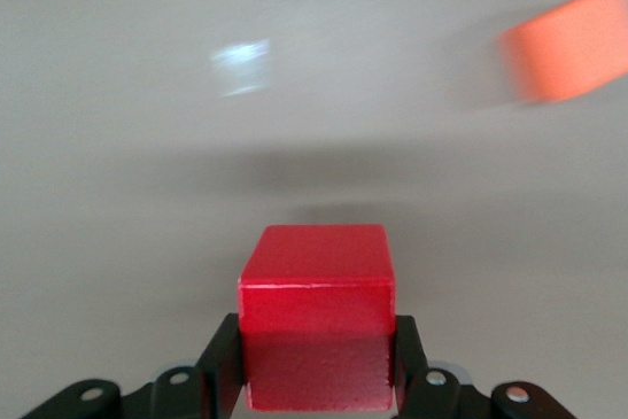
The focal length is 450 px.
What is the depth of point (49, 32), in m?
0.28
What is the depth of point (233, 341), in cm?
13.9
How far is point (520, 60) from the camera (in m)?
0.27
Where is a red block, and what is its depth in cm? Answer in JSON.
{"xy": [316, 282], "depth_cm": 14.3}
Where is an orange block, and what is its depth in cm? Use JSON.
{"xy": [591, 39], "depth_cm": 25.1}
